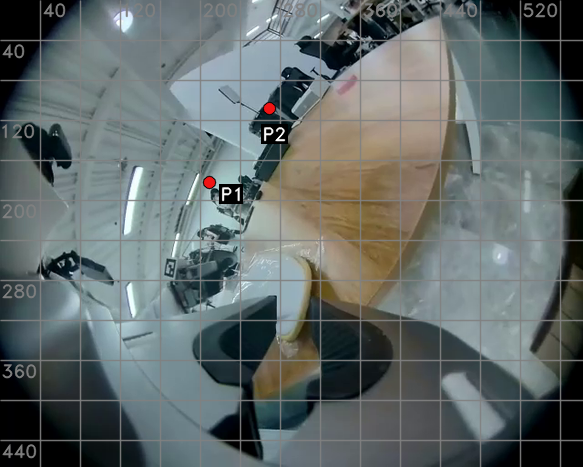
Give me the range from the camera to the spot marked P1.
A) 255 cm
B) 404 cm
B
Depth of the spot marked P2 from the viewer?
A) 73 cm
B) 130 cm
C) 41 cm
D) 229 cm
D
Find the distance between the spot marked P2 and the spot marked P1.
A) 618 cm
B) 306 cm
B
